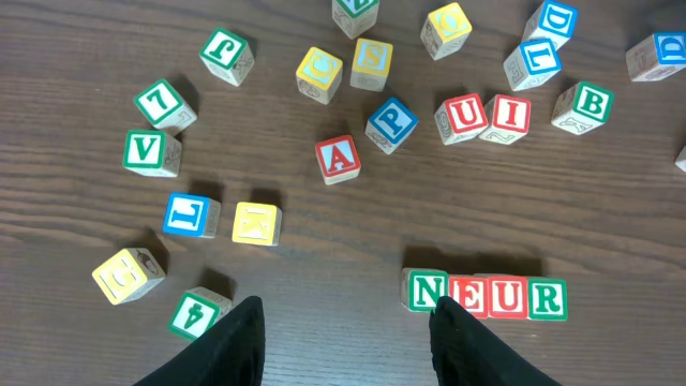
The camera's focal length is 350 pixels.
**Question:** point (596,75) or point (122,268) nearer to camera
**Answer:** point (122,268)

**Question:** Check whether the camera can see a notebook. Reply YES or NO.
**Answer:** NO

**Question:** Check whether the distance from the camera to point (504,226) exceeds 20 cm. Reply YES or NO.
**Answer:** YES

**Question:** What is the distance between the camera and the yellow-faced cube at pixel (255,223), in centimeters? A rough figure will do.
**Answer:** roughly 26 cm

